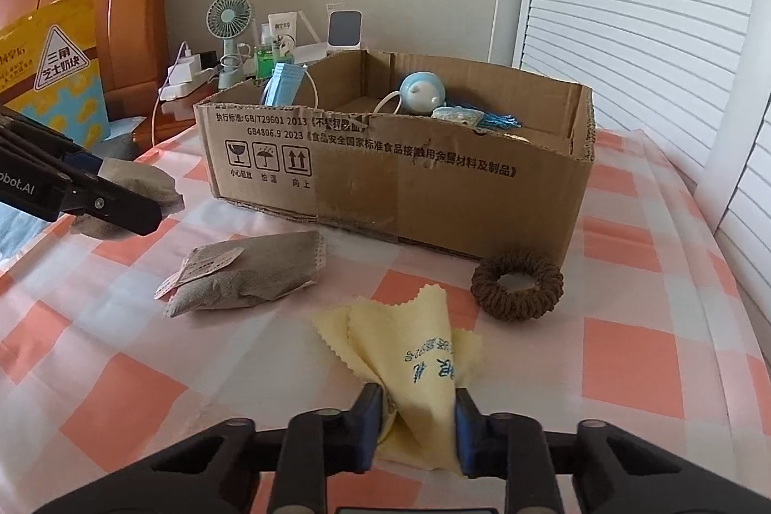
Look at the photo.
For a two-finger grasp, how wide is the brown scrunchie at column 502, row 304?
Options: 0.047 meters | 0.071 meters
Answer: 0.047 meters
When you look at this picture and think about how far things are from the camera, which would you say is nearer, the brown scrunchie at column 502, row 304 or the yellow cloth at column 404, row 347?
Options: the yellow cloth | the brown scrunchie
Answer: the yellow cloth
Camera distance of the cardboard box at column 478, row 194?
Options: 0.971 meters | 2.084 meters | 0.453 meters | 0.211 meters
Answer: 0.211 meters
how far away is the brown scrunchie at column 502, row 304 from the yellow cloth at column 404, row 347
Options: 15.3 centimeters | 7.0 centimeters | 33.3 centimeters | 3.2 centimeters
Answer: 7.0 centimeters
